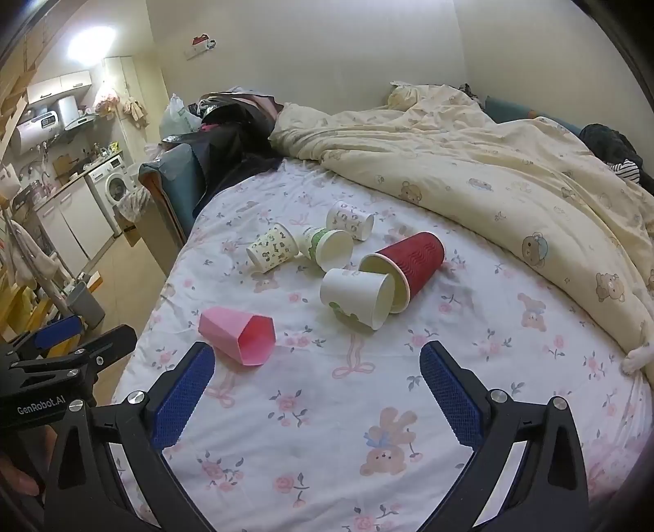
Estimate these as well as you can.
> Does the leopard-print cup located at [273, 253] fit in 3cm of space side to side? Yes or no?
no
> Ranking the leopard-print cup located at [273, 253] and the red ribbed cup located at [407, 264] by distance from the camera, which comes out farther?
the leopard-print cup
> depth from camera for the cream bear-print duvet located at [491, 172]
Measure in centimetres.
44.9cm
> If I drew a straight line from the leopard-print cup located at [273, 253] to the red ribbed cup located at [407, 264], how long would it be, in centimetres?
21.7cm
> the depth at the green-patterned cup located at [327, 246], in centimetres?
38.5cm
